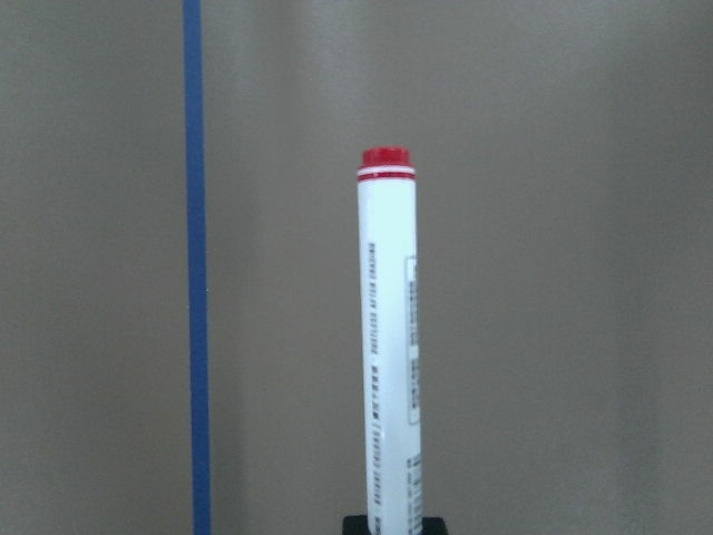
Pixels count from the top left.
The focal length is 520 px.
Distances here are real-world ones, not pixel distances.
Distance between the spot at pixel (171, 55) and the spot at pixel (30, 398) please
Use a full sentence. Answer: The segment joining the spot at pixel (171, 55) and the spot at pixel (30, 398) has a length of 207 mm.
Distance between the spot at pixel (235, 140) and the spot at pixel (253, 412) please
Use a full sentence. Answer: The segment joining the spot at pixel (235, 140) and the spot at pixel (253, 412) has a length of 151 mm.
Distance between the spot at pixel (338, 298) and the spot at pixel (519, 508) please
Use a full sentence. Answer: The segment joining the spot at pixel (338, 298) and the spot at pixel (519, 508) has a length of 156 mm.
Does the spot at pixel (235, 140) lie beyond 100 mm of the camera? Answer yes or no. Answer: yes
Say the depth of the spot at pixel (519, 508). Use a full sentence. Answer: Seen from the camera, the spot at pixel (519, 508) lies at a depth of 290 mm.
What's the z-distance of the spot at pixel (338, 298) from the camera? Use a full sentence. Answer: The distance from the camera to the spot at pixel (338, 298) comes out to 287 mm.
Where along the depth axis is the spot at pixel (30, 398), counting from the camera? Use a full sentence. Answer: The spot at pixel (30, 398) sits 289 mm from the camera.
